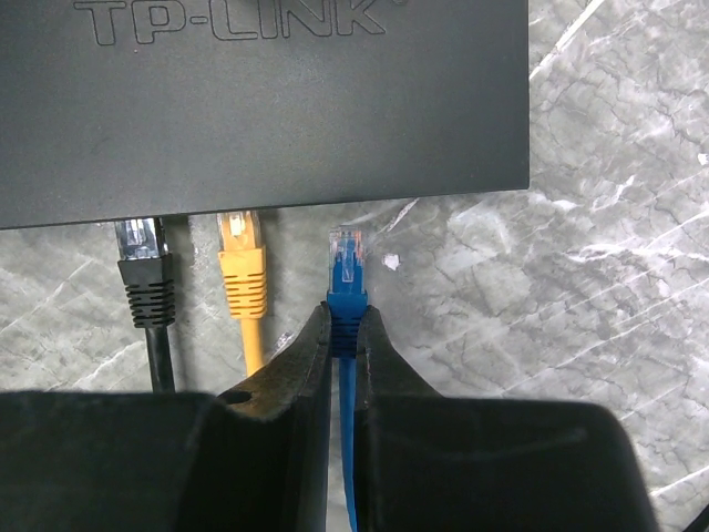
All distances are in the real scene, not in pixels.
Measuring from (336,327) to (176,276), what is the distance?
57 mm

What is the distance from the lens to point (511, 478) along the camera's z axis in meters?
0.03

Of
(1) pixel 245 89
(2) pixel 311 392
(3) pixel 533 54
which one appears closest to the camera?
(2) pixel 311 392

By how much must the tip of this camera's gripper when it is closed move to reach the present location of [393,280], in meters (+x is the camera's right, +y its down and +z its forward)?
(0.016, -0.012, 0.005)

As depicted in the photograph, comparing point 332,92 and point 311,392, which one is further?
point 332,92

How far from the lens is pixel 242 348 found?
0.499 ft

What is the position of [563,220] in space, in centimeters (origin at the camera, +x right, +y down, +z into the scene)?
(7.3, -1.6, 15.7)

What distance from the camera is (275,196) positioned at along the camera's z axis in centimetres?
12.0

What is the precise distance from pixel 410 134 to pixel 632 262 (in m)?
0.10

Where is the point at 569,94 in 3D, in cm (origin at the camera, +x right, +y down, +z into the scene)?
(7.2, -5.8, 15.0)

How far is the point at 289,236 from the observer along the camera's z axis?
0.483 ft

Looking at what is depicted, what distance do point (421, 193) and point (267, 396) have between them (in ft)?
0.24

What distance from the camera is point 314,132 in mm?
118

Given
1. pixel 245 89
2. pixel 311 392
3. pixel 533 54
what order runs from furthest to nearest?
1. pixel 533 54
2. pixel 245 89
3. pixel 311 392

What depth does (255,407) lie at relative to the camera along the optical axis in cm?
6.8

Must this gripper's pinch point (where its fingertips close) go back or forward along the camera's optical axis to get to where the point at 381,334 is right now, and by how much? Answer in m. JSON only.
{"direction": "back", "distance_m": 0.034}

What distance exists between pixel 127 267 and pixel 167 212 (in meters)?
0.02

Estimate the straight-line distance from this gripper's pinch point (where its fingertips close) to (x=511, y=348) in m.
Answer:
0.06

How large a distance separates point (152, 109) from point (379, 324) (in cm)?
8.3

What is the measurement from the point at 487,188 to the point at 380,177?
1.25 inches

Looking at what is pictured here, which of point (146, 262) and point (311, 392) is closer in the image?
point (311, 392)

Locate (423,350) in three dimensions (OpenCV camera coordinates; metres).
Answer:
(0.022, 0.032, 0.160)

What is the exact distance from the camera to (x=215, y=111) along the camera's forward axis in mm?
114

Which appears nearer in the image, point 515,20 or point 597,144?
point 515,20

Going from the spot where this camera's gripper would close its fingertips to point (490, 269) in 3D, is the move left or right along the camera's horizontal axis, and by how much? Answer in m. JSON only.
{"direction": "right", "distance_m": 0.051}

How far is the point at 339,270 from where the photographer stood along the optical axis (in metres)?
0.14

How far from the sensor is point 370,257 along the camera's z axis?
152 millimetres
